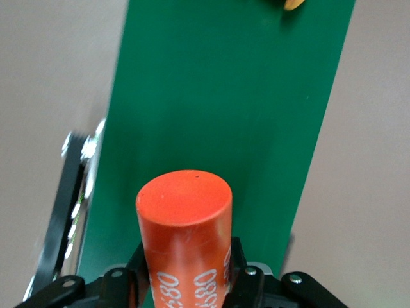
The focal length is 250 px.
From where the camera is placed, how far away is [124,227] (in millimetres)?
165

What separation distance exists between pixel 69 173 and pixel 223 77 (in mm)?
127

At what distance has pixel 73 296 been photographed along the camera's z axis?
10.2 centimetres

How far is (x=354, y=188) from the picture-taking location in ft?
0.95

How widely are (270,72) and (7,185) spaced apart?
22.7cm

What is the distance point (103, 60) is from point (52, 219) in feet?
0.43

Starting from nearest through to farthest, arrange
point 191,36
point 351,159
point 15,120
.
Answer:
1. point 191,36
2. point 15,120
3. point 351,159

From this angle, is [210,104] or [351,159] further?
[351,159]

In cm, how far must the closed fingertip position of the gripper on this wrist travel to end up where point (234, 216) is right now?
3.9

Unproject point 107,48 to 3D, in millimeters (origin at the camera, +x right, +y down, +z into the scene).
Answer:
(-84, -91, 207)

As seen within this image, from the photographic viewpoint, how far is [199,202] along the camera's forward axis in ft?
0.36

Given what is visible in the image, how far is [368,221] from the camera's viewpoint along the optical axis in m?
0.30

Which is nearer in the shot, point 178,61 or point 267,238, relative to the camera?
point 178,61

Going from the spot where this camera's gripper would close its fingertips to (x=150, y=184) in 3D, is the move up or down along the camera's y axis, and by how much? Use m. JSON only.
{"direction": "up", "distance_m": 0.048}

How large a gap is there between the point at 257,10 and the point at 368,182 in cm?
24.2

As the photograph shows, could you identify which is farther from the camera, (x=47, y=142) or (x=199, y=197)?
(x=47, y=142)

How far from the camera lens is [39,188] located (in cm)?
21.1

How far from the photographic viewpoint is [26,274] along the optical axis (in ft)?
0.72

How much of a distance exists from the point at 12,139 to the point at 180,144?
146mm

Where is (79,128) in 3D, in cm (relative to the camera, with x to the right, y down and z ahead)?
(-10.9, -2.4, 21.1)

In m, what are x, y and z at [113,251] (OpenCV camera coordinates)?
(-0.063, 0.063, 0.166)

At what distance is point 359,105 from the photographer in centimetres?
27.4

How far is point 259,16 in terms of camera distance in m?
0.16

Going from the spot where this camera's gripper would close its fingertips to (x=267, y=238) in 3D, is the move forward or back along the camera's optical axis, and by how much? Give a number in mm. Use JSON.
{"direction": "forward", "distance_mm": 24}

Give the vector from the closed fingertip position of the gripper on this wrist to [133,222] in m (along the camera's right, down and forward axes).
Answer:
(-0.039, -0.018, 0.002)

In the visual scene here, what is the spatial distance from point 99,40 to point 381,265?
409 mm

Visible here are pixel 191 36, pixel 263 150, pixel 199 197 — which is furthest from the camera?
pixel 263 150
